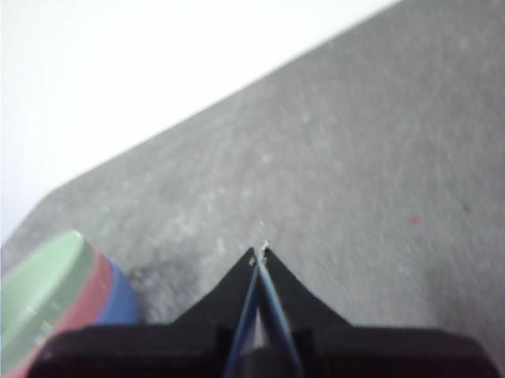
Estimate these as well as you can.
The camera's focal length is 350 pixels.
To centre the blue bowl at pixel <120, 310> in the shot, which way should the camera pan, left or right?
left
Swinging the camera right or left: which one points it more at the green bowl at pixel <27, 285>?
left
